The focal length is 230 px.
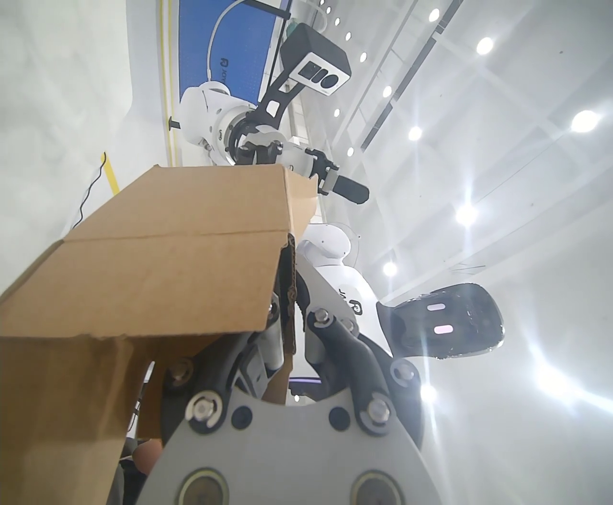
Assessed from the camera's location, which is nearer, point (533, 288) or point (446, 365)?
point (533, 288)

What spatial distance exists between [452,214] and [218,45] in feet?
13.37

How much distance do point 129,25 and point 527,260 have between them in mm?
4711

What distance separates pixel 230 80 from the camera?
8.449ft

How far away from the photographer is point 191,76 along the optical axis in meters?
2.52

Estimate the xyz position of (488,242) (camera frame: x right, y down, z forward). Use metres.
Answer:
(2.934, -0.218, 3.305)

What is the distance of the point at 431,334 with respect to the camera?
0.52 metres

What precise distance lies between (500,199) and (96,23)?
14.467ft

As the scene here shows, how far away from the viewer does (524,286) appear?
2.76 m

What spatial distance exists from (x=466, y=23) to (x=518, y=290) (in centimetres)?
420.9

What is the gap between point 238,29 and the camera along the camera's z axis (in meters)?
2.17

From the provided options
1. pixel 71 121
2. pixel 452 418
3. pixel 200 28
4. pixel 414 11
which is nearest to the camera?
pixel 71 121

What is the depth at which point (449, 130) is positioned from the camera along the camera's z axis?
3754mm

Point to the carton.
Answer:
(158, 268)

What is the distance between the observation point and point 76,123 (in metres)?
0.33

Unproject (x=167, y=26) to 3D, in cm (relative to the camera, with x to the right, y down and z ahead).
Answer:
(-126.9, -233.1, 211.5)

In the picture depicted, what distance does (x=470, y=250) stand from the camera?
3.52 metres

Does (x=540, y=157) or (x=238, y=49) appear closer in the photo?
(x=238, y=49)
